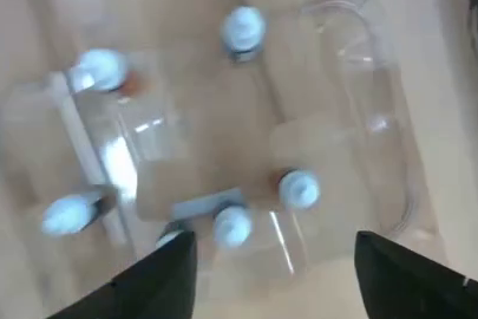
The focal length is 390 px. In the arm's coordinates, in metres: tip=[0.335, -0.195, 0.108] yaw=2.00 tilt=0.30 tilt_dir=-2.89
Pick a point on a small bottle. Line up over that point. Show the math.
Small bottle: at (299, 183)
Going straight down, the gripper lands at: (255, 204)
Gap right in the picture: about 0.019 m
Gap up in the picture: about 0.015 m
Picture right, in the arm's axes = (cos(yaw), sin(yaw)) = (cos(2.00), sin(2.00)) = (-0.416, 0.909)
Picture up, in the arm's axes = (-sin(yaw), cos(yaw)) = (-0.909, -0.416)
Move = gap right * picture right + gap up * picture up = 0.019 * (-0.416, 0.909) + 0.015 * (-0.909, -0.416) = (-0.022, 0.011) m
Goal = tip + move = (0.335, -0.195) + (-0.022, 0.011) = (0.313, -0.184) m
Length of the move = sqrt((-0.022)^2 + 0.011^2) = 0.025 m
Lined up to begin with (within 0.02 m)? 0.025 >= 0.02, so no
